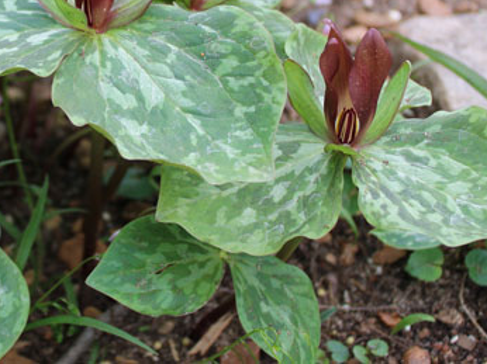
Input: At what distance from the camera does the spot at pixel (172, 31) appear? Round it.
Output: about 0.58 m
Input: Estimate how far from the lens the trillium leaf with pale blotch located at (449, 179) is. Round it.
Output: about 0.57 m
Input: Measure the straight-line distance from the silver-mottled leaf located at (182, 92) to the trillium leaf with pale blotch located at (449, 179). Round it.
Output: about 0.12 m
